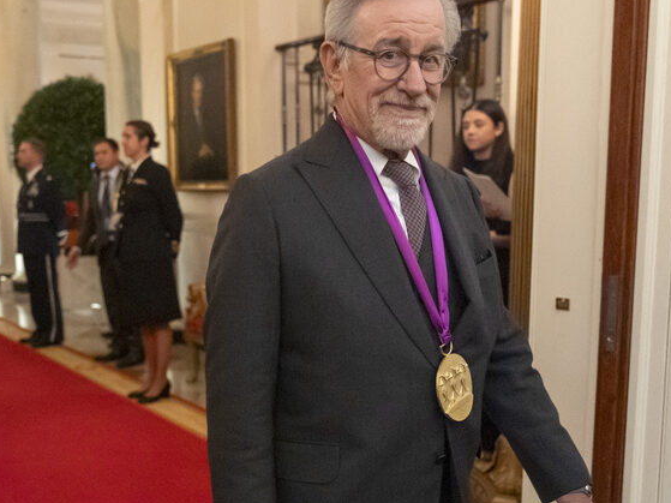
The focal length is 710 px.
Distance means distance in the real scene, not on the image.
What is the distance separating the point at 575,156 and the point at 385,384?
1.20m

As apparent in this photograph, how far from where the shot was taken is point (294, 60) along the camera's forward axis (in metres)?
4.94

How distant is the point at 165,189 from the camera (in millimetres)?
4749

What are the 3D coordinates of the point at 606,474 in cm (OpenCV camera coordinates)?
(76, 63, 211)

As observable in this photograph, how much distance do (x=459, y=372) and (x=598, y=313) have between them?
0.94 m

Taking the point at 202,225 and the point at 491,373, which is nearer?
the point at 491,373

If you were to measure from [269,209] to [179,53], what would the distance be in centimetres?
475

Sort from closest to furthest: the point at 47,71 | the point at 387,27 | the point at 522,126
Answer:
the point at 387,27, the point at 522,126, the point at 47,71

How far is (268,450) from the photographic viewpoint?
4.09ft

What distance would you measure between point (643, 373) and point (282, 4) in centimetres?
371

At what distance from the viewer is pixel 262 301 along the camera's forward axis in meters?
1.23

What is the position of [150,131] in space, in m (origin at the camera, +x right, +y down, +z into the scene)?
(-1.31, -0.85, 4.89)

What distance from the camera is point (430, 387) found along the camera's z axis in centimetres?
130

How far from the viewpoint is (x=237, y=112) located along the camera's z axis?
5.12 meters

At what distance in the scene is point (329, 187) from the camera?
4.26 feet

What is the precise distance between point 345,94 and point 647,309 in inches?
44.5

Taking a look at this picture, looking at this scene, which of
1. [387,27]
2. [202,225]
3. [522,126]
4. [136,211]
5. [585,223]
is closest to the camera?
[387,27]

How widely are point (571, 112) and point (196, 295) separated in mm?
3459

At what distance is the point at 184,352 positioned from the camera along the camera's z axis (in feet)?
20.3

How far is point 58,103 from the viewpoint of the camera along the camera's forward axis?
7869 millimetres

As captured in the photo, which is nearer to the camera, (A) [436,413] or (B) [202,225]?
(A) [436,413]

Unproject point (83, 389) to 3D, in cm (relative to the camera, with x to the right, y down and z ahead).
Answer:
(-184, 101, 503)
